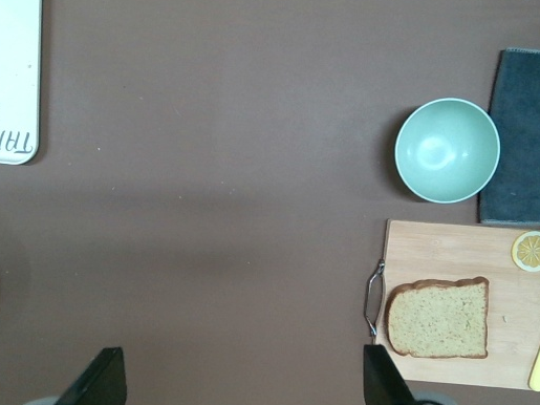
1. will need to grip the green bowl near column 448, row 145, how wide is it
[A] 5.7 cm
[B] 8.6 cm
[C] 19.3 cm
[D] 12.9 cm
D
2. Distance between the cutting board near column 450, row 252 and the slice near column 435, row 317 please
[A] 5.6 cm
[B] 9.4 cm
B
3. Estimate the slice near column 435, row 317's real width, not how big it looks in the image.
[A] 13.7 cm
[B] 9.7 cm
A
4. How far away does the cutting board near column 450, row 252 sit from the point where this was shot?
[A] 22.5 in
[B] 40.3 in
A
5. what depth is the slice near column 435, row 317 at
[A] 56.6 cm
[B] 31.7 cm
A
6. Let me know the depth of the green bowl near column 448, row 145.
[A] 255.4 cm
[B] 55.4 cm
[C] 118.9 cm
B
